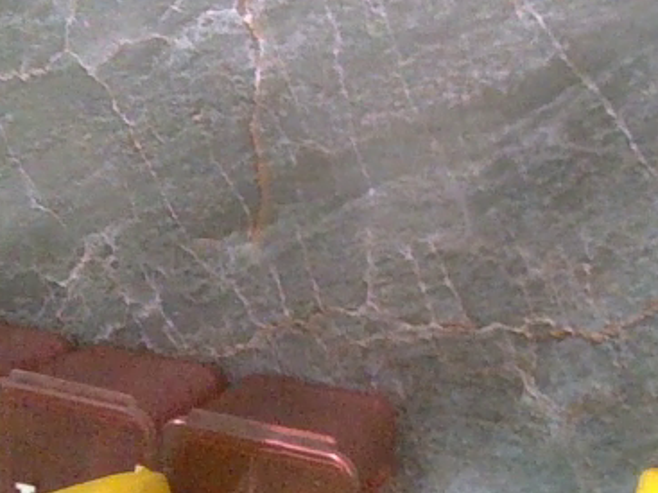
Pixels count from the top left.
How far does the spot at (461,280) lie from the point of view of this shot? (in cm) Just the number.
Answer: 10.0
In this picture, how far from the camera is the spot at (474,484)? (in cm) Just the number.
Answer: 10.5
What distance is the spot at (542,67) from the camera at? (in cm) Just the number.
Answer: 9.1
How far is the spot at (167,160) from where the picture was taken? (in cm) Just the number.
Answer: 11.4
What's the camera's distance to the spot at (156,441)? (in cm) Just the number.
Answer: 9.6
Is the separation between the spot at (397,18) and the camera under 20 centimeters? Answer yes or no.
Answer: Yes.
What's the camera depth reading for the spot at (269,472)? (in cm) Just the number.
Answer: 9.0
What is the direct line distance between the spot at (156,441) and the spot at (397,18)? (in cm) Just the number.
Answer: 6.6
